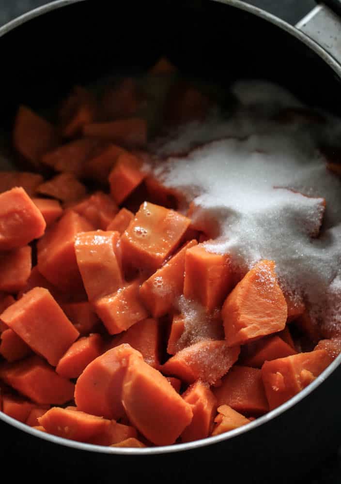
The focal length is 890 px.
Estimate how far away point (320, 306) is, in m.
0.517
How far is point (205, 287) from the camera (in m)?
0.502
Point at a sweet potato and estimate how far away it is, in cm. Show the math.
Location: (154, 403)
Opposite edges: (129, 362), (175, 439)
Apparent size = sqrt((175 - 129)^2 + (439 - 362)^2) = 90 px
True size ≈ 4.6 cm
Depth = focal length * true size / apparent size = 890 * 4.6 / 90 = 45.5 cm
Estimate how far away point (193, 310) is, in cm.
50.8
